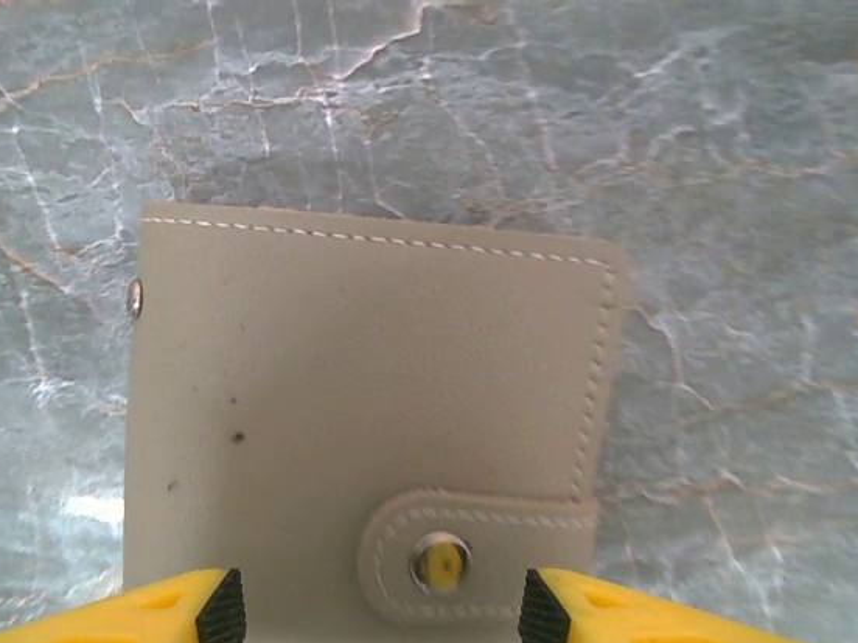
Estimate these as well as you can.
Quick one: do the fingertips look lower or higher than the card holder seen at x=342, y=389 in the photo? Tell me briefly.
In the photo, the fingertips appear lower than the card holder seen at x=342, y=389.
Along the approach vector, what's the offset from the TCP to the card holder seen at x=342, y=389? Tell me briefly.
Roughly 16 mm.
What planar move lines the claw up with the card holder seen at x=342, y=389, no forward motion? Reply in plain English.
6 mm to the left and 27 mm up to line up with the card holder seen at x=342, y=389.
